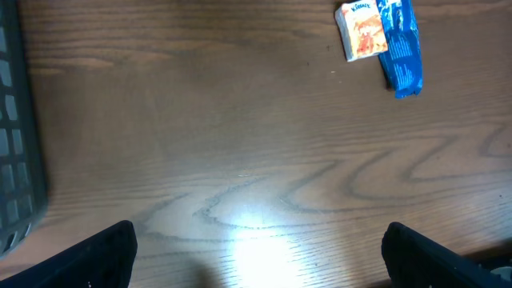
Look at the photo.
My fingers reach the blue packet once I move 20 cm to the right, 2 cm up and 30 cm forward.
